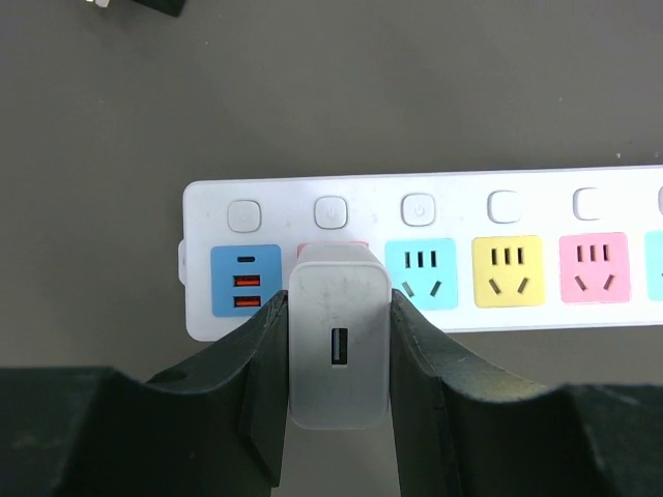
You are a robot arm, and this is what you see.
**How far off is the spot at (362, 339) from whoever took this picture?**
That's 122mm.

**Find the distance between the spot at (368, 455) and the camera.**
219mm, roughly.

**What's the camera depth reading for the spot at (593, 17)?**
Close to 227mm.

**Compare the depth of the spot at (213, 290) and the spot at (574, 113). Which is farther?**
The spot at (574, 113) lies farther out.

